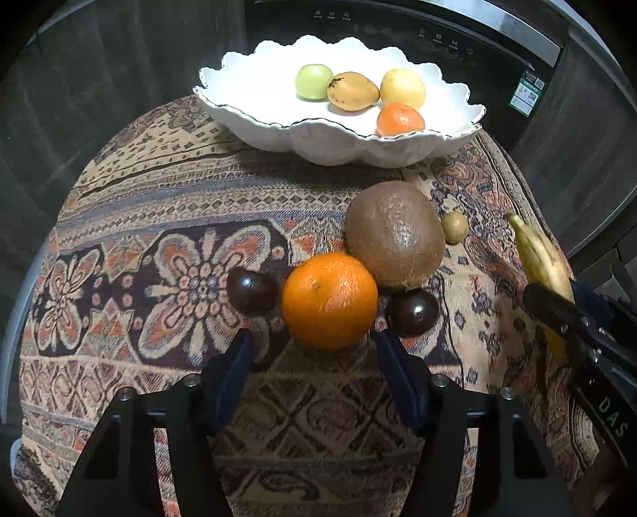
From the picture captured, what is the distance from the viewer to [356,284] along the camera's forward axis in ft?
0.352

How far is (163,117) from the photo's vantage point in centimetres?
24.6

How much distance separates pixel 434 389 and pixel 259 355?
9.1cm

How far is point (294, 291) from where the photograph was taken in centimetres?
11.1

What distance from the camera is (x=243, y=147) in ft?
0.668

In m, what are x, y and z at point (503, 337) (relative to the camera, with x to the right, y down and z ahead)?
(0.131, 0.047, 0.128)

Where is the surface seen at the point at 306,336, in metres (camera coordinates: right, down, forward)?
(-0.004, 0.030, 0.107)

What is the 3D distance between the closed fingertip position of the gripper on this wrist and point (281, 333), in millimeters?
19

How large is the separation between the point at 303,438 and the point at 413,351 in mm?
78

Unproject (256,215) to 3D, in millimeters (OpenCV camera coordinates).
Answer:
(-42, -39, 168)

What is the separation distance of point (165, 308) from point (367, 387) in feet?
0.426

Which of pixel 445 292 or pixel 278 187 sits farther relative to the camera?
pixel 278 187

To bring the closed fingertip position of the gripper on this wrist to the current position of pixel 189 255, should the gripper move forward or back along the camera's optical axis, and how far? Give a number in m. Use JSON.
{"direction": "forward", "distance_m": 0.021}

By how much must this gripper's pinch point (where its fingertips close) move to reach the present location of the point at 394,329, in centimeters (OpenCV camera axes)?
(4.4, -0.2, -0.2)

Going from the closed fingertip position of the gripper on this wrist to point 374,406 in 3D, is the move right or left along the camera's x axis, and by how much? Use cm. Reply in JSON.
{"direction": "right", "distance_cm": 3.2}

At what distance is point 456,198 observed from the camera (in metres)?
0.183

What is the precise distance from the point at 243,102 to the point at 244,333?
228 mm

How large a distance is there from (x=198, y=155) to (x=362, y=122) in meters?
0.168

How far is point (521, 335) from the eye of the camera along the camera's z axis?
0.128 metres

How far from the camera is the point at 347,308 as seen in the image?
10.4 centimetres

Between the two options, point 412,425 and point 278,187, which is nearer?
point 412,425

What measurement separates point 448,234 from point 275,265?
0.402 feet

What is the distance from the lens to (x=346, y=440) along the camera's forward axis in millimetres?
105

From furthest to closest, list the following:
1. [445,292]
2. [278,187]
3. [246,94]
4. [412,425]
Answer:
[246,94] → [278,187] → [445,292] → [412,425]

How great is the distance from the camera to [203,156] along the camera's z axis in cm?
19.9

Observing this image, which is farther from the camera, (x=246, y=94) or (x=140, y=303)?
(x=246, y=94)

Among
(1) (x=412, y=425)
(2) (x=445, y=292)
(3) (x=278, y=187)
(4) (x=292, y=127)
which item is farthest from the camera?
(3) (x=278, y=187)
